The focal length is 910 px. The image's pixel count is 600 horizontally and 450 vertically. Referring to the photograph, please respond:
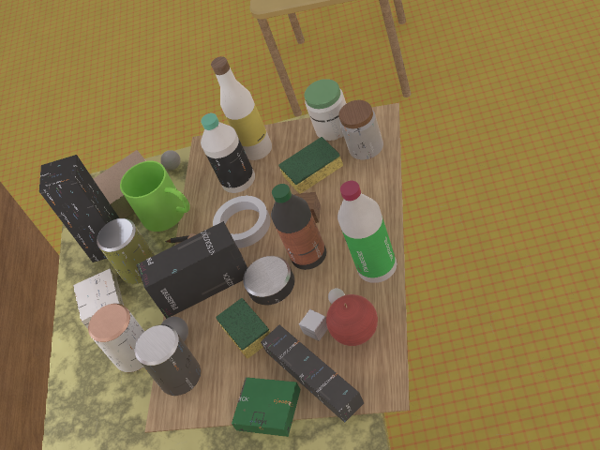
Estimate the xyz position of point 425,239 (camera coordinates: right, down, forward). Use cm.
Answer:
(36.6, 4.3, 266.3)

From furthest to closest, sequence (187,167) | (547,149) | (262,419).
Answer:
(547,149) → (187,167) → (262,419)

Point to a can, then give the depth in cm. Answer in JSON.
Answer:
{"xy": [168, 360], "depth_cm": 141.5}

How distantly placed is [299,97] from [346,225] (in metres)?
1.823

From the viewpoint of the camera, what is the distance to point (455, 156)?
2.830 meters

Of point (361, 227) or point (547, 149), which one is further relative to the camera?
point (547, 149)

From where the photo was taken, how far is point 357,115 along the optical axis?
163.9 cm

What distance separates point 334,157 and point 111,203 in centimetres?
43.9

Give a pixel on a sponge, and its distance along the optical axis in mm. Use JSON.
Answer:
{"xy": [244, 327], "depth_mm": 1500}

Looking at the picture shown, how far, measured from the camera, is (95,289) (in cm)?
165.3

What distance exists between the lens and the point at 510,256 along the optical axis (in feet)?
8.358

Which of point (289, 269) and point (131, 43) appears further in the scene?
point (131, 43)

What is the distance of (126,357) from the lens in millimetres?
1512

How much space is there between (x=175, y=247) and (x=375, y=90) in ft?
5.551

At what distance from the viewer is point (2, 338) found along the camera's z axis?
68.59 inches

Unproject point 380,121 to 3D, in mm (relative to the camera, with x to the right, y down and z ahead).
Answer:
(155, -200, 1757)

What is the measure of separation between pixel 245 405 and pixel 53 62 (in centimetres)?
265.7

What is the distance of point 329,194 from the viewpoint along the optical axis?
167.6 centimetres

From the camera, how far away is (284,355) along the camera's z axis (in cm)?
144.1
